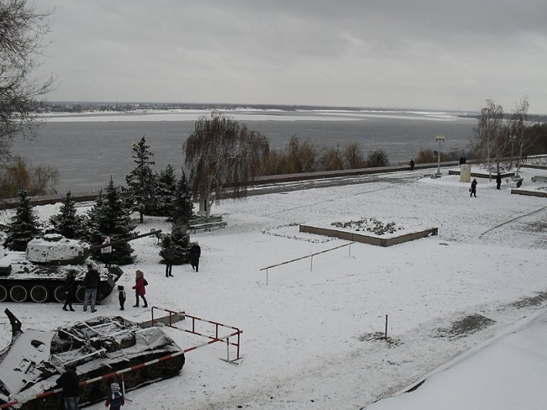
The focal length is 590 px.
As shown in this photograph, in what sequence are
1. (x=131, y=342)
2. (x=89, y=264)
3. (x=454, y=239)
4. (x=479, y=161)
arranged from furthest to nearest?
(x=479, y=161) → (x=454, y=239) → (x=89, y=264) → (x=131, y=342)

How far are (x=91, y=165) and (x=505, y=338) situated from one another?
2719 inches

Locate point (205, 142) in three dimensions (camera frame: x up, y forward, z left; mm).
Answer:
(3099, 29128, 3372)

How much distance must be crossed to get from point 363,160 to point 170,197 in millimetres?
46920

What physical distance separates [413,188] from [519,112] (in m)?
24.3

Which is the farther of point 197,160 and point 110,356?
point 197,160

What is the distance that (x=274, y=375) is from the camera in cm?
1217

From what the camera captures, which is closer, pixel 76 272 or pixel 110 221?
pixel 76 272

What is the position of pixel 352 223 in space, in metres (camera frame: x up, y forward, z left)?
(-0.88, 27.46, -3.66)

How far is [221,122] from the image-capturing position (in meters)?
29.5

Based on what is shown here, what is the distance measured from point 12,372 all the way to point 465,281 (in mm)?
14564

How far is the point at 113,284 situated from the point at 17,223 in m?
7.40

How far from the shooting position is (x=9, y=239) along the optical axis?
21.7m

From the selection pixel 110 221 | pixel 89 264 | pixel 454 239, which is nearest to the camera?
pixel 89 264

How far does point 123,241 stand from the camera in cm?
1852

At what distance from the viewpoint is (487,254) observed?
924 inches

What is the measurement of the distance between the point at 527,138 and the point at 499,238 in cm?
4759

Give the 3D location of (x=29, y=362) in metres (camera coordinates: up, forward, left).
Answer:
(-2.79, 10.33, 4.32)

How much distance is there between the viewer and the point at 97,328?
11863 millimetres

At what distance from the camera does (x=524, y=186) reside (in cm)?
4563

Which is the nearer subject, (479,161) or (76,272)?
(76,272)

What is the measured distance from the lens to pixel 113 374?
10758mm

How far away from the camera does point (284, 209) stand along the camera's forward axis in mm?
33713
